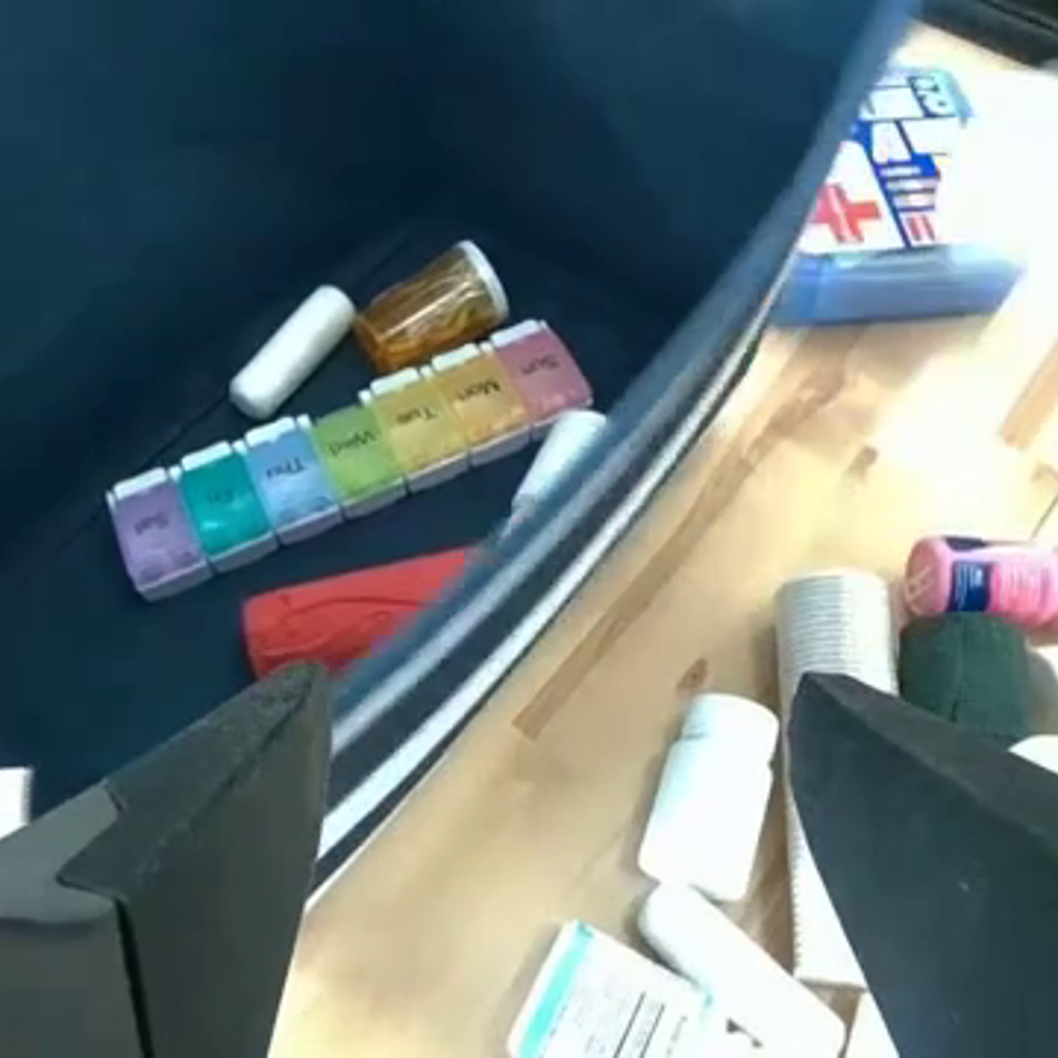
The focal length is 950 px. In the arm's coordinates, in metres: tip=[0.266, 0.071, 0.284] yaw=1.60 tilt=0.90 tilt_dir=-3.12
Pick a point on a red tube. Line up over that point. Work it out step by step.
Red tube: pixel (362, 615)
Spot straight below the gripper: (501, 993)
Gap right in the image ~ -0.055 m
Gap up in the image ~ 0.136 m
Image right, in the arm's axes = (cos(yaw), sin(yaw)) = (cos(1.60), sin(1.60)) = (-0.029, 1.000)
Image up, in the arm's axes = (-sin(yaw), cos(yaw)) = (-1.000, -0.029)
Move = gap right * image right + gap up * image up = -0.055 * (-0.029, 1.000) + 0.136 * (-1.000, -0.029) = (-0.134, -0.059) m
Goal = tip + move = (0.266, 0.071) + (-0.134, -0.059) = (0.132, 0.012) m
Distance to move = sqrt((-0.134)**2 + (-0.059)**2) = 0.146 m
Lined up to begin with (within 0.02 m)? 0.146 >= 0.02, so no
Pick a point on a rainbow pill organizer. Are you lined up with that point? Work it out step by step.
Rainbow pill organizer: pixel (348, 465)
Spot straight below the gripper: (501, 993)
Gap right in the image ~ -0.067 m
Gap up in the image ~ 0.214 m
Image right, in the arm's axes = (cos(yaw), sin(yaw)) = (cos(1.60), sin(1.60)) = (-0.029, 1.000)
Image up, in the arm's axes = (-sin(yaw), cos(yaw)) = (-1.000, -0.029)
Move = gap right * image right + gap up * image up = -0.067 * (-0.029, 1.000) + 0.214 * (-1.000, -0.029) = (-0.212, -0.073) m
Goal = tip + move = (0.266, 0.071) + (-0.212, -0.073) = (0.054, -0.002) m
Distance to move = sqrt((-0.212)**2 + (-0.073)**2) = 0.224 m
Lined up (within 0.02 m)? 0.224 >= 0.02, so no
